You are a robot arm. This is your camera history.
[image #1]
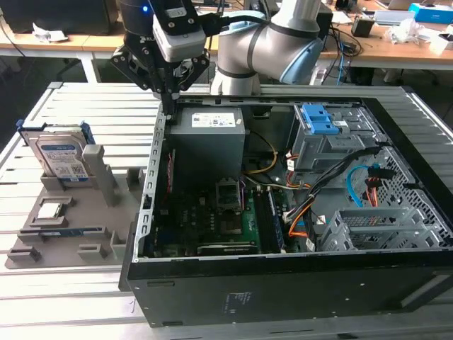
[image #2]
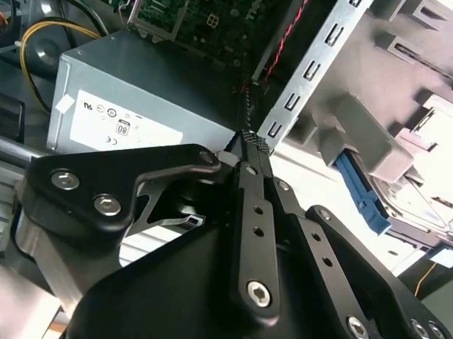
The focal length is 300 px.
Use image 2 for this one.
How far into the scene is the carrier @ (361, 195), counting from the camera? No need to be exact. 29cm.
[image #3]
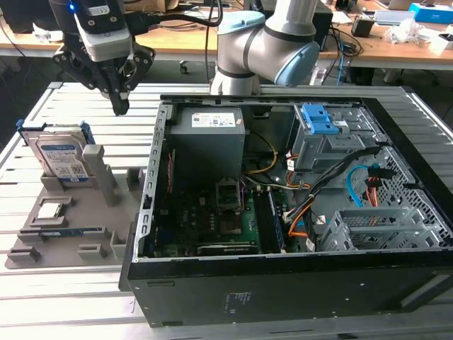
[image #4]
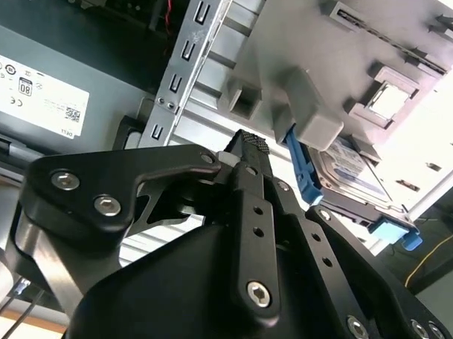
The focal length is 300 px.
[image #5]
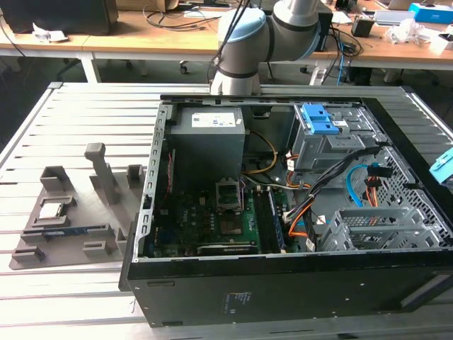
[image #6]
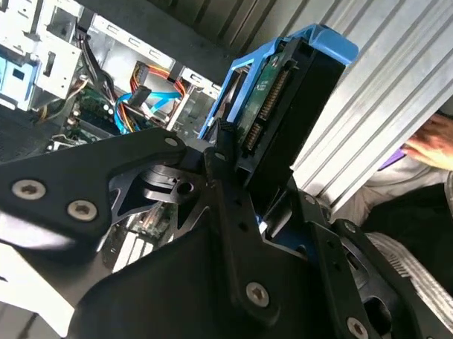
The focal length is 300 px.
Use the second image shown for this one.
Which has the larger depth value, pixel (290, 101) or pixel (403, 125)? Pixel (403, 125).
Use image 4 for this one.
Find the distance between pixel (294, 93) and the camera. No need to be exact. 30cm.
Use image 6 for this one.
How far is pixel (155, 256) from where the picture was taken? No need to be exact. 7cm.
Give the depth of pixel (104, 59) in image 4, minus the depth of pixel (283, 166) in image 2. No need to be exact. -21cm.
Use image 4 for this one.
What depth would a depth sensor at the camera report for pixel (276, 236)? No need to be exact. 11cm.
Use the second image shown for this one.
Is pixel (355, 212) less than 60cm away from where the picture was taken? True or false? True.
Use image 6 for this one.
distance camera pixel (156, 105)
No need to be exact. 42cm.
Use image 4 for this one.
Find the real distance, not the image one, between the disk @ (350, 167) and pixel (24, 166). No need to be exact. 29cm.
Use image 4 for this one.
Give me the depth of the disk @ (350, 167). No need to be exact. 30cm.
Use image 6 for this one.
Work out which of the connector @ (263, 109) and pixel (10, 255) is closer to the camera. Pixel (10, 255).
